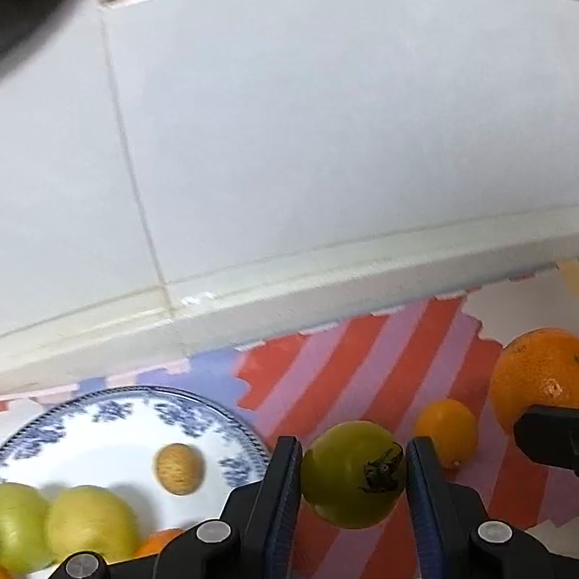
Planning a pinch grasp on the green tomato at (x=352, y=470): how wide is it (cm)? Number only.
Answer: 2.7
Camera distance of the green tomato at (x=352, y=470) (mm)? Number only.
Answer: 110
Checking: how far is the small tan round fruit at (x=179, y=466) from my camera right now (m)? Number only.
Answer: 0.213
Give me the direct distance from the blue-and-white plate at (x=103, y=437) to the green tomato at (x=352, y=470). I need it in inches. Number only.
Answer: 8.4
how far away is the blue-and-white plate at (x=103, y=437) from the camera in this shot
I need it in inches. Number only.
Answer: 9.8
